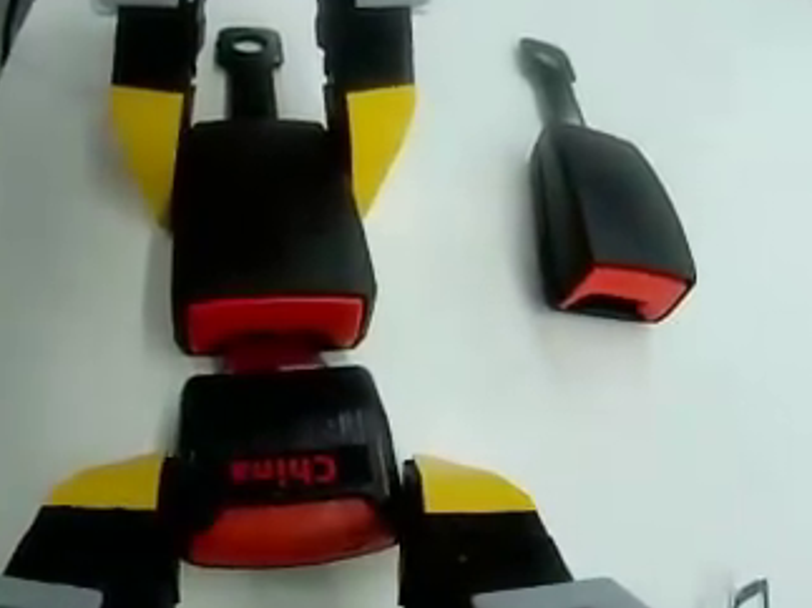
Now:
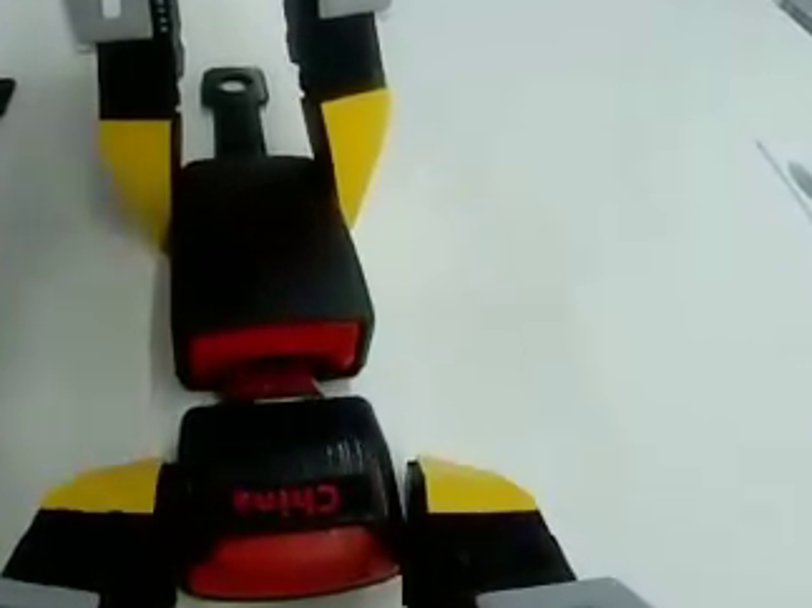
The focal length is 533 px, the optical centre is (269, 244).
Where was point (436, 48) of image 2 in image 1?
[617, 44]
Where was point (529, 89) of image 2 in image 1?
[686, 89]
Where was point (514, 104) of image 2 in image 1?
[681, 102]
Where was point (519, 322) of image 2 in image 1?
[725, 282]
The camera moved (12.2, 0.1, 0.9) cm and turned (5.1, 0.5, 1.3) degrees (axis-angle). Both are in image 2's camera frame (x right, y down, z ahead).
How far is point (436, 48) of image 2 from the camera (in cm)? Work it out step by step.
Same point in image 1: (617, 44)
Lens distortion: too large to triangulate
Estimated depth: about 26.9 cm
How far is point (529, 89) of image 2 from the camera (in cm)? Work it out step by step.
Same point in image 1: (686, 89)
Lens distortion: too large to triangulate
Estimated depth: about 25.4 cm
